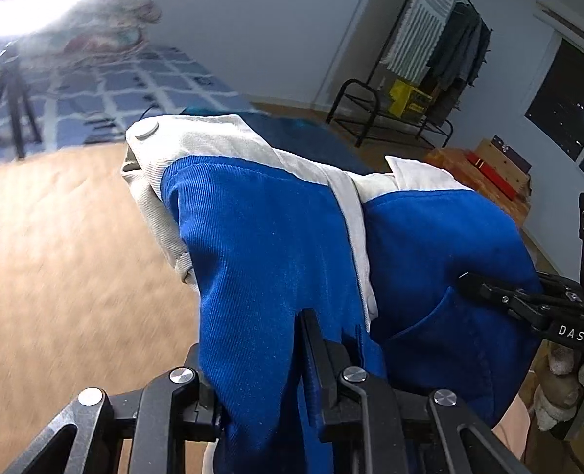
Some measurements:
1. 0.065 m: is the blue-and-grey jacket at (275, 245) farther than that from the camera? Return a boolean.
True
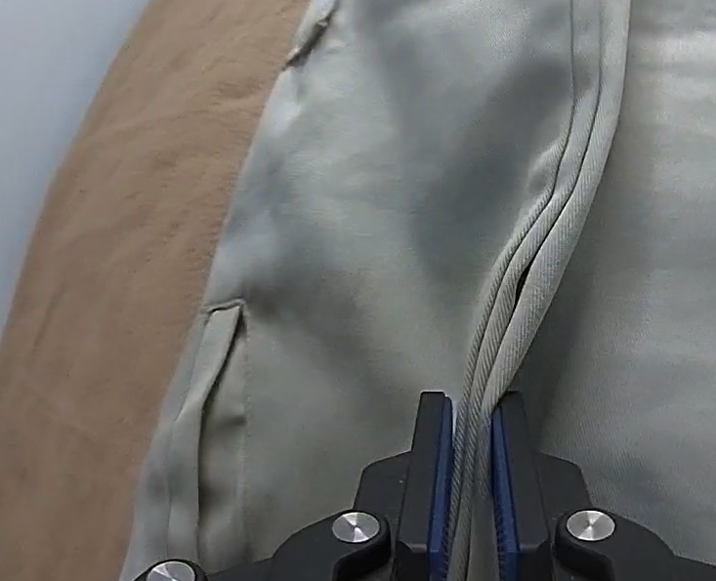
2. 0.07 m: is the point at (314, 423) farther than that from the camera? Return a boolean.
True
